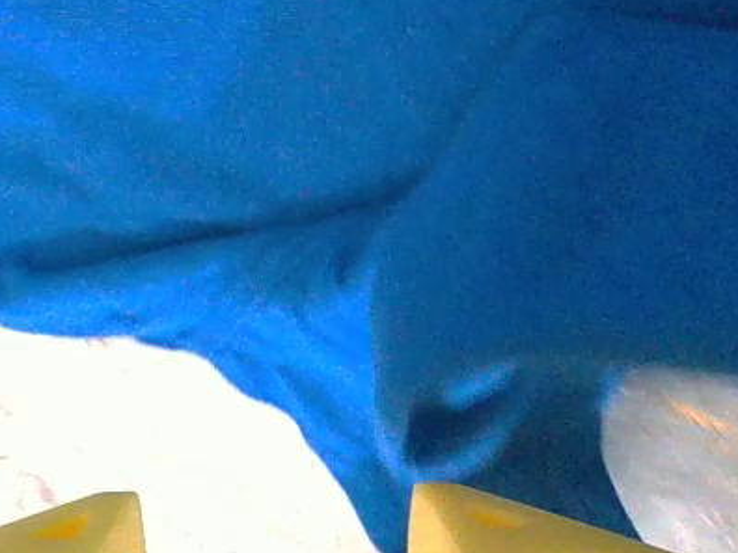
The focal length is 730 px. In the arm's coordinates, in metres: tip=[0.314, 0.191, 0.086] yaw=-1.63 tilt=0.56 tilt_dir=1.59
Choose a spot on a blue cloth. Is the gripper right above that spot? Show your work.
Blue cloth: pixel (429, 114)
Where the gripper would land: (403, 354)
Offset right in the picture: about -0.008 m (measured in the arm's xy plane; from this camera angle, the point appears right of the landing spot)
Offset up in the picture: about 0.035 m
Picture right, in the arm's axes = (cos(yaw), sin(yaw)) = (cos(-1.63), sin(-1.63)) = (-0.059, -0.998)
Picture up, in the arm's axes = (-sin(yaw), cos(yaw)) = (0.998, -0.059)
Move = offset right * picture right + offset up * picture up = -0.008 * (-0.059, -0.998) + 0.035 * (0.998, -0.059) = (0.035, 0.006) m
New position = tip + move = (0.314, 0.191) + (0.035, 0.006) = (0.349, 0.197) m
Distance to move = sqrt(0.035^2 + 0.006^2) = 0.036 m
Lined up (within 0.02 m)? 0.036 >= 0.02, so no
